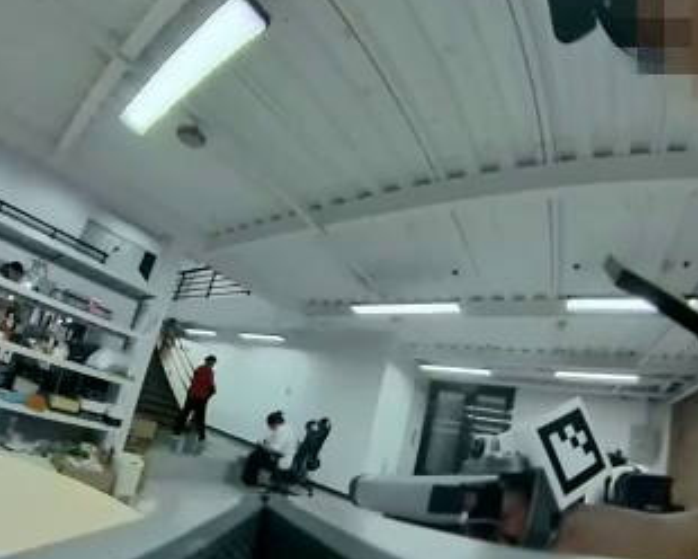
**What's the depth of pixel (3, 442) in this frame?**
157.6 centimeters

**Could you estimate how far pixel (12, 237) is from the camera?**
194.1 centimeters

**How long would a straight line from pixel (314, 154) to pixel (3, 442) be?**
334.8 centimeters

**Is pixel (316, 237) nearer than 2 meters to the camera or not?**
no

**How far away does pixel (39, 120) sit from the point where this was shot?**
218.8 centimeters

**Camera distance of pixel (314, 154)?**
251.2 centimeters

